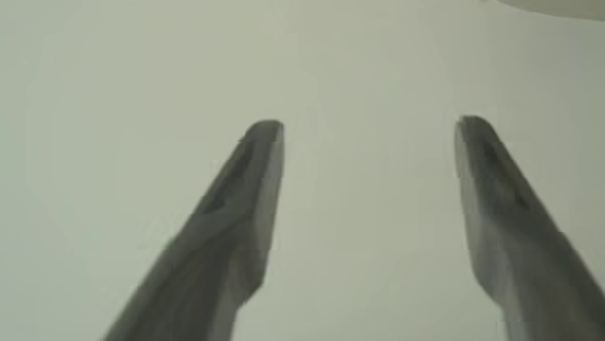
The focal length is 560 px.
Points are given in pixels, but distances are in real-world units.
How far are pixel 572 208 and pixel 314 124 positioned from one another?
1.178 feet

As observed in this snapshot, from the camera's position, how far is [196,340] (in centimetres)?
7.7

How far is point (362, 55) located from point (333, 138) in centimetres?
10.5

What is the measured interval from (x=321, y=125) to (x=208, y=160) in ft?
0.437

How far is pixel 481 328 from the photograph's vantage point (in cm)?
74.7

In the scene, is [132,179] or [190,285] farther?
[132,179]

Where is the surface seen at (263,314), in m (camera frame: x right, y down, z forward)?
(-0.044, 0.173, 0.724)

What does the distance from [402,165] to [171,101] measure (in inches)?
10.90

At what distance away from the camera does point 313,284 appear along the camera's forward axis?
715 millimetres

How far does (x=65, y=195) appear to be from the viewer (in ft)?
2.185

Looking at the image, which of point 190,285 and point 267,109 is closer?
point 190,285

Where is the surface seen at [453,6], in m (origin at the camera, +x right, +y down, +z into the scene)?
(0.174, -0.189, 0.602)

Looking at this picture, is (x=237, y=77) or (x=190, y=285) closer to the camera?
(x=190, y=285)

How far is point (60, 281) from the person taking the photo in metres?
0.701

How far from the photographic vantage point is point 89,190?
66.5cm

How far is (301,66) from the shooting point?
0.623m

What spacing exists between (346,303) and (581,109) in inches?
15.17

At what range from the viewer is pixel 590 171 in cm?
67.8

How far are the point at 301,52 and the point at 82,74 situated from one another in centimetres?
23.6

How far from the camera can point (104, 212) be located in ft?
2.212

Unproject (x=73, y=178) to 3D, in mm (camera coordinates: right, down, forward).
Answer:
(-251, 6, 660)
